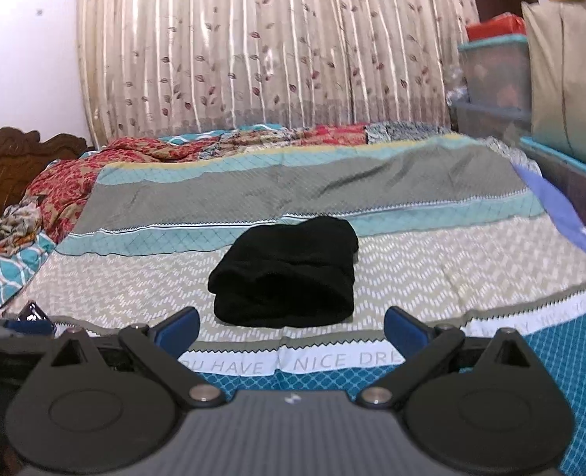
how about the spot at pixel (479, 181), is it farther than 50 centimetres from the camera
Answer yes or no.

Yes

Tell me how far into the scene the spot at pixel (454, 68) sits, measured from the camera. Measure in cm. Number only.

106.1

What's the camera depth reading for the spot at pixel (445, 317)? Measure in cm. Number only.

32.4

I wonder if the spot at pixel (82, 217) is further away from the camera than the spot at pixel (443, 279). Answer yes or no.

Yes

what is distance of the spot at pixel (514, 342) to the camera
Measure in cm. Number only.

6.7

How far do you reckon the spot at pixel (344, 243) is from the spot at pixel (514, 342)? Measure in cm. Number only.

35.5

